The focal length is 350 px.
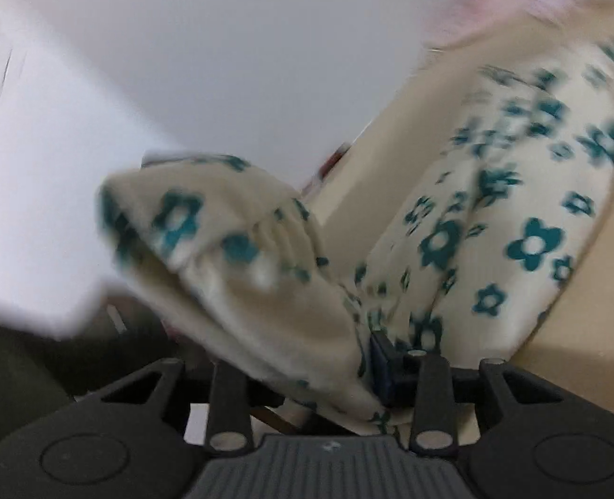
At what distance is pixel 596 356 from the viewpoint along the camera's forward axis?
0.332 feet

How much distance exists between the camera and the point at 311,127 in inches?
24.05

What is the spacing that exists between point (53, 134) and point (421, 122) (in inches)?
25.45

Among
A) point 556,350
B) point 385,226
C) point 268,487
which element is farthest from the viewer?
point 385,226

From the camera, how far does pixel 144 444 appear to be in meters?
0.053

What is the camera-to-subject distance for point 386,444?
56mm

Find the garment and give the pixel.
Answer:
(523, 227)

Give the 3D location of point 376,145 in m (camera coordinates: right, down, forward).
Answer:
(0.102, -0.155, 0.500)

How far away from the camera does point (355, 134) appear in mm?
630

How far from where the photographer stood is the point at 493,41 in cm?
38.8

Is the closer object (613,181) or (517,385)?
(517,385)

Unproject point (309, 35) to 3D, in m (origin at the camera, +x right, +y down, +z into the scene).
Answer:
(-0.003, -0.393, 0.565)

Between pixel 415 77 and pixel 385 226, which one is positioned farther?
pixel 415 77

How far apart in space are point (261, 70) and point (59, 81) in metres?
0.395

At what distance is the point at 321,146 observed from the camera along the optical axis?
0.623 metres

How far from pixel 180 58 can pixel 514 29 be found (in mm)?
537

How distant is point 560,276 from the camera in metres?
0.133

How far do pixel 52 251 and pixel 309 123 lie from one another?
1.934ft
